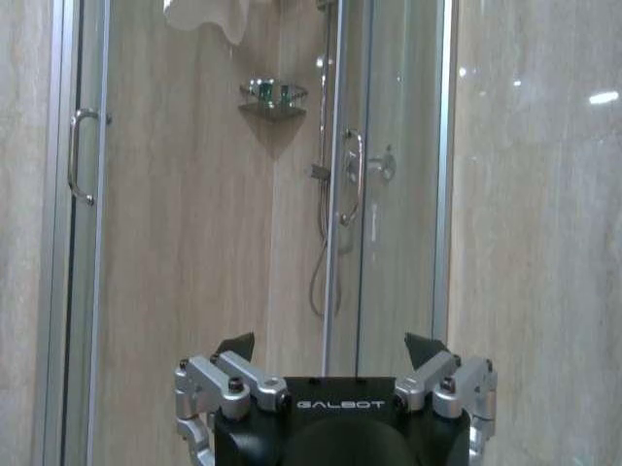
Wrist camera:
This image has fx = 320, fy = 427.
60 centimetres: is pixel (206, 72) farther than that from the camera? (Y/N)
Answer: Y.
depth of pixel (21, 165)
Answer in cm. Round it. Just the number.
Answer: 93
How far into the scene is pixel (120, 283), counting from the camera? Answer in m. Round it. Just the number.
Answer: 1.11
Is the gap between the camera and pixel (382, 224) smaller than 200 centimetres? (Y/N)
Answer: Y.
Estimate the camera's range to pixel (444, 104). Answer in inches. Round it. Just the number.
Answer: 36
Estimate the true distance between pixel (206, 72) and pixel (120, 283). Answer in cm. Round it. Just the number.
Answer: 72
